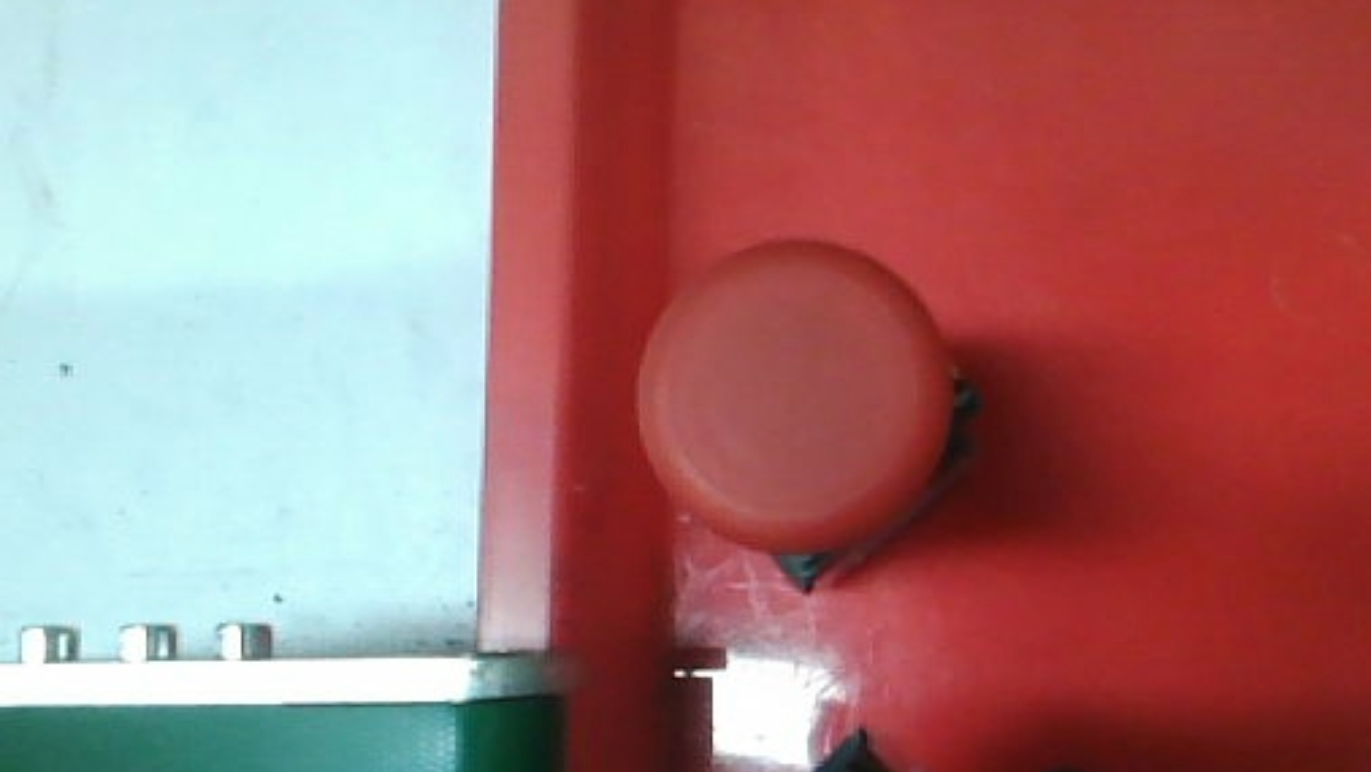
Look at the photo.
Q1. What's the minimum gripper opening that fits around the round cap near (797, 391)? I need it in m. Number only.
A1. 0.039

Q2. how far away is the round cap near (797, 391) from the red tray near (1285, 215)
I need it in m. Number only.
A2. 0.116

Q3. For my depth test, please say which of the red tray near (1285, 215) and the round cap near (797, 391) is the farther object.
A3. red tray

